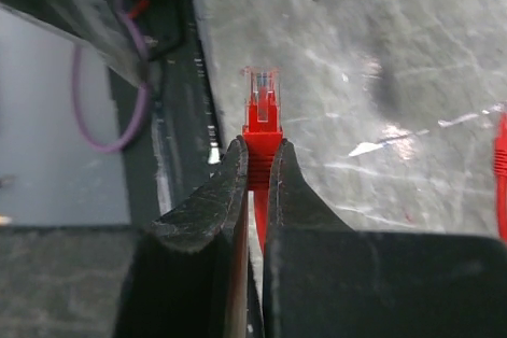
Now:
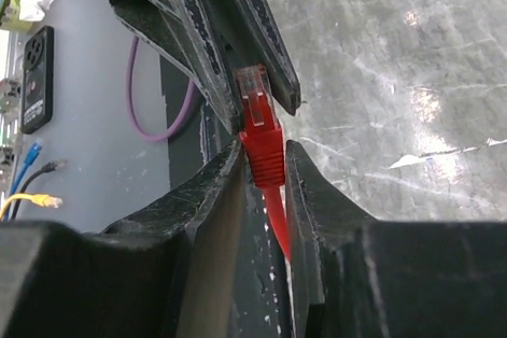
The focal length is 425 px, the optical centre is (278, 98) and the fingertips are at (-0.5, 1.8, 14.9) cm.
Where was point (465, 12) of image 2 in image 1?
out of view
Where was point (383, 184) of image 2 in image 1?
[343, 173]
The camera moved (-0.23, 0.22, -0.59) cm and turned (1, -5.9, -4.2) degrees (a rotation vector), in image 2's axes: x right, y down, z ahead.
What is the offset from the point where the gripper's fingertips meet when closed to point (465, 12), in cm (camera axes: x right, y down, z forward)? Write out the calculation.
Same point in image 1: out of view, so can't triangulate
Depth ~ 28.7 cm
Right of the camera ~ 12.8 cm
Down from the camera ~ -5.8 cm
Offset = (right, down, depth) - fingertips = (12.8, -5.8, 28.7) - (-0.5, 1.8, 14.9) = (13.3, -7.6, 13.8) cm
Between the fingers? no
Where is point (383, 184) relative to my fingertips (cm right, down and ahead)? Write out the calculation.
Same point in image 1: (343, 173)
Lens distortion: small
With the camera's turn undone = (343, 173) rotated by (-1, 5.9, 4.2) degrees = (383, 189)
Parallax in y = 189 - 184 = 5 px, too small to triangulate
Depth ~ 29.8 cm
Right of the camera = (x - centre x) * depth / focal length = (383 - 278) * 29.8 / 425 = 7.4 cm
Down from the camera = (y - centre y) * depth / focal length = (184 - 98) * 29.8 / 425 = 6.0 cm
Offset = (right, down, depth) - fingertips = (7.4, 6.0, 29.8) - (-0.5, 1.8, 14.9) = (7.9, 4.2, 14.9) cm
Between the fingers? no
